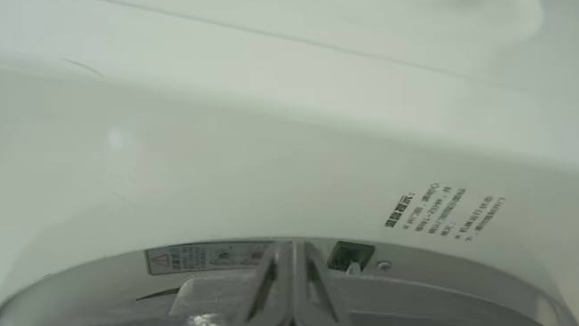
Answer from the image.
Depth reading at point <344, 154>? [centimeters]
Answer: 14.1
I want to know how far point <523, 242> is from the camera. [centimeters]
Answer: 16.0
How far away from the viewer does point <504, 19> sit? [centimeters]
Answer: 19.1
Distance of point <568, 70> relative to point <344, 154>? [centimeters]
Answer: 10.5
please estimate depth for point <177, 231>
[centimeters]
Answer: 15.9
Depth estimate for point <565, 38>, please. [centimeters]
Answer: 19.5
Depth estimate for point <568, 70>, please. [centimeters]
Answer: 17.8
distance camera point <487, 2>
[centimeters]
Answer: 19.9
